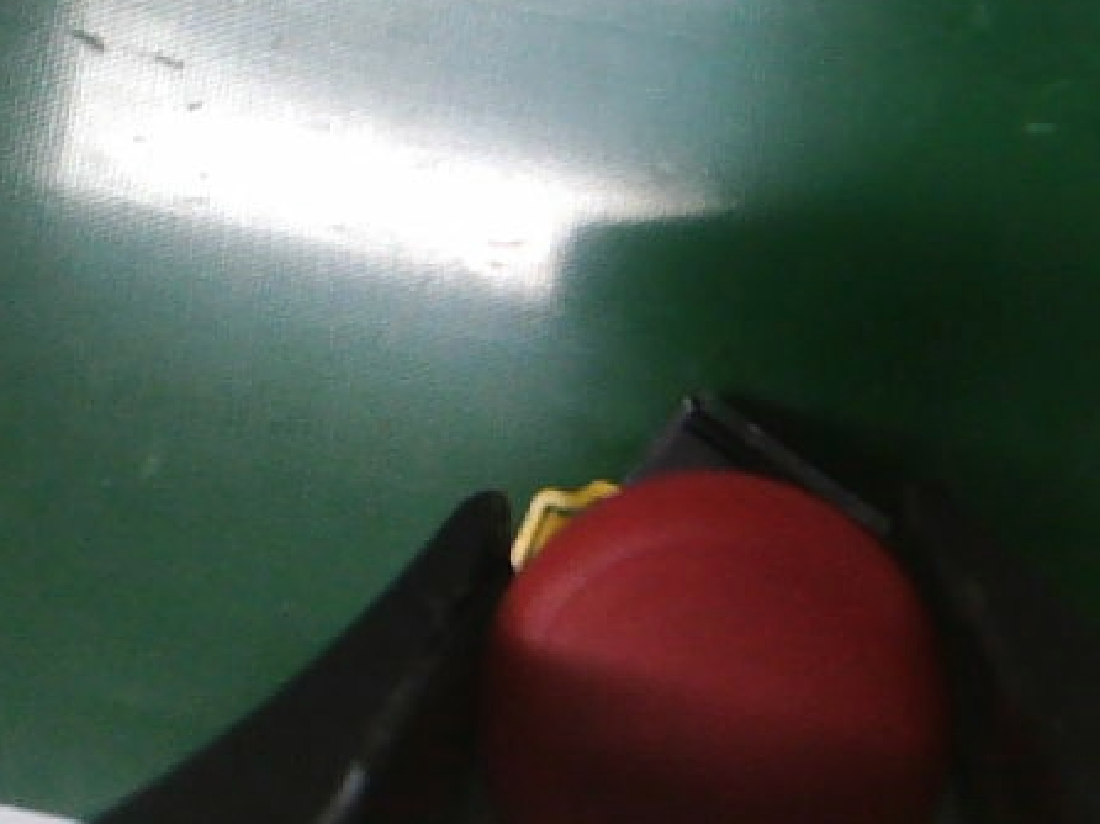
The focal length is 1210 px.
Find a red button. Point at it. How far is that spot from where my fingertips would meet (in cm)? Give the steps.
Where the fingertips would meet: at (729, 586), depth ≈ 11.7 cm
Red button: at (718, 689), depth ≈ 8.6 cm
Ahead = object depth − fingertip depth = 8.6 − 11.7 = -3.1 cm
Right of the fingertips ≈ -0.2 cm
Down from the fingertips ≈ -0.1 cm
Total distance = √(ahead² + right² + down²) = √((-3.1)² + (-0.2)² + (-0.1)²) = 3.1 cm
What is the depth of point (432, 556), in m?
0.099
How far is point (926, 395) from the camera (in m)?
0.172
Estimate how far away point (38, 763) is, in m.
0.170
